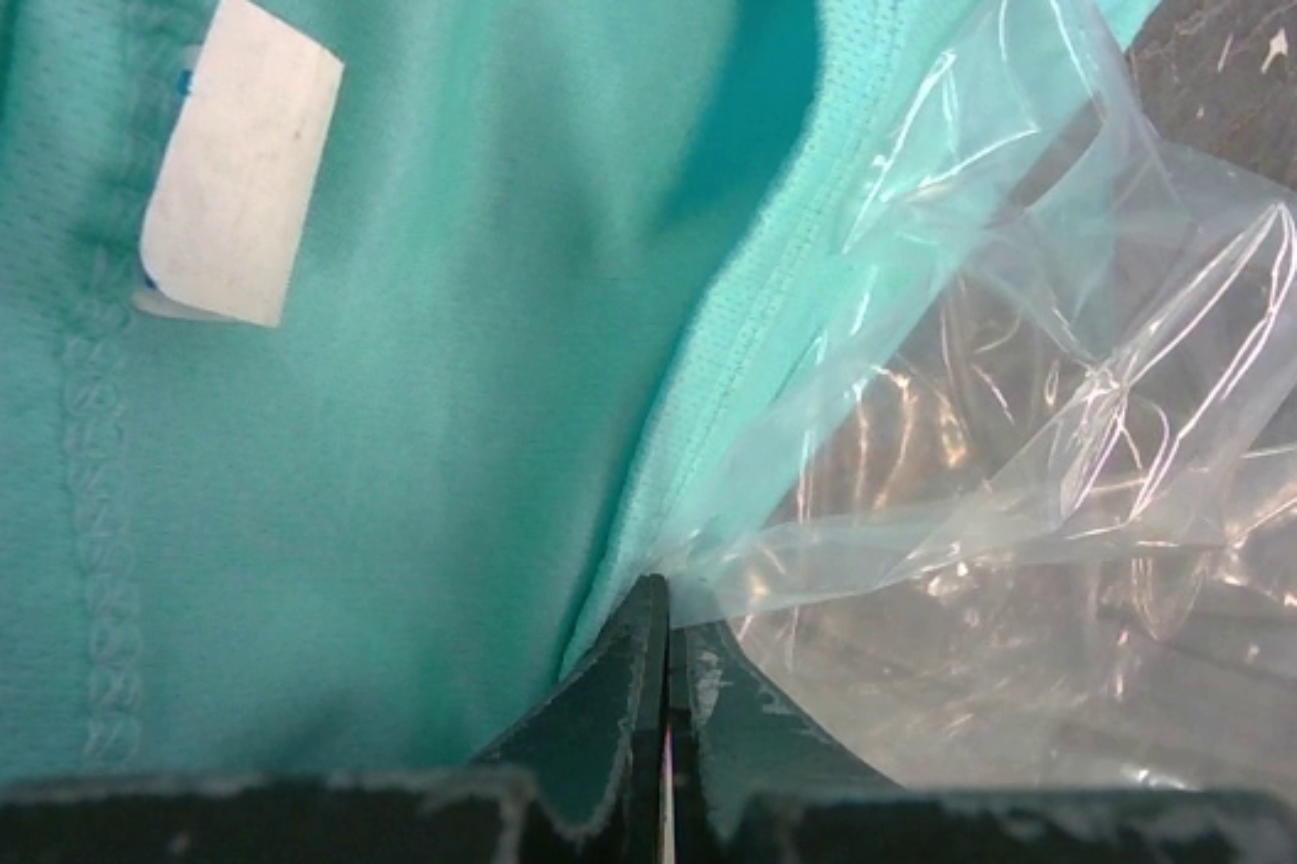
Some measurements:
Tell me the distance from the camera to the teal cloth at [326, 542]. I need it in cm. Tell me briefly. Looks like 12cm.
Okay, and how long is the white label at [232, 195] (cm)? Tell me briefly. It measures roughly 3cm.
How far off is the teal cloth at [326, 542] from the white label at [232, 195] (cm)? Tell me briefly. 4cm
